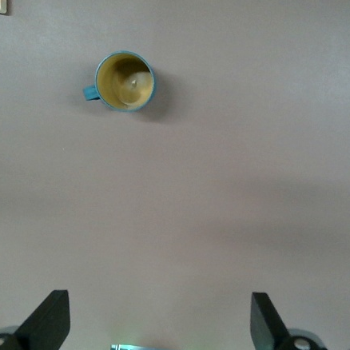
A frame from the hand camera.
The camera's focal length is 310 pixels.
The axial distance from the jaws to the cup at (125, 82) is 39 cm.
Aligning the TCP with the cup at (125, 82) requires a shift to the left.
